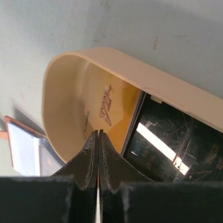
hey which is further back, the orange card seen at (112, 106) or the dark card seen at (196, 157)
the orange card
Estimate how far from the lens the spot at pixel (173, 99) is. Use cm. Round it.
11 centimetres
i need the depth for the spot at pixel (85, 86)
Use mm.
193 millimetres
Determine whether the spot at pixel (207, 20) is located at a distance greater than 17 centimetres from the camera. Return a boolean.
false
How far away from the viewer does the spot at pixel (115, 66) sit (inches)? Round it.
5 inches
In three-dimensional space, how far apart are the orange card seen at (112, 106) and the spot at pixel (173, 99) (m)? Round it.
0.07 metres
